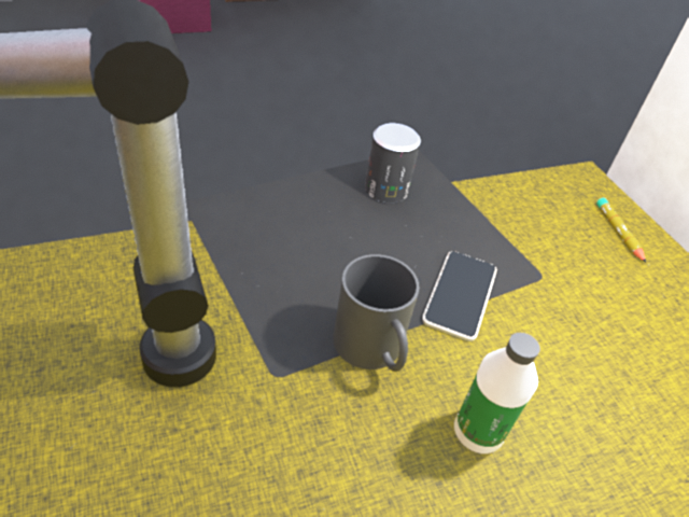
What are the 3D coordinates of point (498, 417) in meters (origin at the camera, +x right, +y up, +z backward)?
(0.161, -0.166, -0.618)

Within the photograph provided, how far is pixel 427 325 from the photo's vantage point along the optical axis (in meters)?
0.79

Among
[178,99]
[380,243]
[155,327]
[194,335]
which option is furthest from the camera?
[380,243]

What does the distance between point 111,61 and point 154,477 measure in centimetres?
41.6

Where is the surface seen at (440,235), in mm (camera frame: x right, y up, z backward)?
(152, 36, -931)

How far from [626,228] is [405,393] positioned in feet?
1.67

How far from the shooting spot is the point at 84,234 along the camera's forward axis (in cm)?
187.1

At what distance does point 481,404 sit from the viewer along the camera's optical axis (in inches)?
24.43

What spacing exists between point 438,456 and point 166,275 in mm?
357

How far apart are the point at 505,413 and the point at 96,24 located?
1.680 feet

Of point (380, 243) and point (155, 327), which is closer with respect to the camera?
point (155, 327)

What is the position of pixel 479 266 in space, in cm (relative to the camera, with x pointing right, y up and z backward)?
(20.0, -1.2, -87.8)

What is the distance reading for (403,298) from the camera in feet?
2.43

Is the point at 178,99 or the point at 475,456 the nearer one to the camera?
the point at 178,99

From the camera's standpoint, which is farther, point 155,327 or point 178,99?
point 155,327

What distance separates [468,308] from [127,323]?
45.0 centimetres

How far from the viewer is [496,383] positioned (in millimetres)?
594

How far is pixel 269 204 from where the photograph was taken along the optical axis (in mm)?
939

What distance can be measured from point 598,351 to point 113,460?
616mm

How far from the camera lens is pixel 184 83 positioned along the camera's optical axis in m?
0.44

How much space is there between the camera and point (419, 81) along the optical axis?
2.84 m

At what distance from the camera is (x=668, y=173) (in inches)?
42.06

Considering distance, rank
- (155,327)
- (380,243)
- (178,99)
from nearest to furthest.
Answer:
(178,99) < (155,327) < (380,243)
